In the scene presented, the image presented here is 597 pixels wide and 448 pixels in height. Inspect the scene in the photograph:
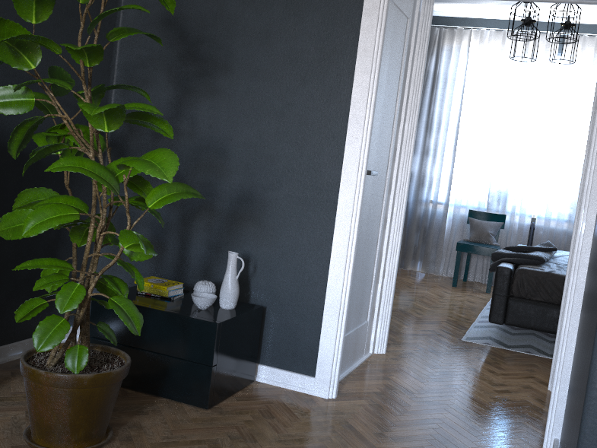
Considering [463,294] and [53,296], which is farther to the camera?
[463,294]

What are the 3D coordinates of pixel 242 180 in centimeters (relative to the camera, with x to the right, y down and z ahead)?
(-28, -22, 341)

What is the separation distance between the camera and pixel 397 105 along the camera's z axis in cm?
383

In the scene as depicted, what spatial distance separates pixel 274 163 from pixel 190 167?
47 centimetres

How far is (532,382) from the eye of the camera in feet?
12.8

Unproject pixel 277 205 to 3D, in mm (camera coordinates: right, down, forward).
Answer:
(-104, -91, 3341)

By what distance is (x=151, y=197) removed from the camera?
2.41 m

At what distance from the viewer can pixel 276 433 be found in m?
2.78

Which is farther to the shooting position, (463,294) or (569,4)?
(463,294)

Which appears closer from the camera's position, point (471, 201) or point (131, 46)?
point (131, 46)

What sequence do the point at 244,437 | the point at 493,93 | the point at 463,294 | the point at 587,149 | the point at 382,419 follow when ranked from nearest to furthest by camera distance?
the point at 244,437 → the point at 382,419 → the point at 587,149 → the point at 463,294 → the point at 493,93

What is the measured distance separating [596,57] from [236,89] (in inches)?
195

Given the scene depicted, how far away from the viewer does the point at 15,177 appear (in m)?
3.16

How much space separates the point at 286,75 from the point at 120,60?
970 mm

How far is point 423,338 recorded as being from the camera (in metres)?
4.62

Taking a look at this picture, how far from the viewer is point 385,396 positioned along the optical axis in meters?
3.37

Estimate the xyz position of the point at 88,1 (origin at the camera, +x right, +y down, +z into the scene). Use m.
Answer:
(-0.73, -0.78, 2.40)

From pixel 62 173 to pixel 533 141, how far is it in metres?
5.26

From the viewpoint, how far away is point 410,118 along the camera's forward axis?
157 inches

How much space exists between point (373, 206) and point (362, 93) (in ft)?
2.57

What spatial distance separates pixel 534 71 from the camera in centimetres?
708

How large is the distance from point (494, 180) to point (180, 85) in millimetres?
4674

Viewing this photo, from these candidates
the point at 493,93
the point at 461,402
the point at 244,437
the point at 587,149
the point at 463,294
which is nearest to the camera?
the point at 244,437
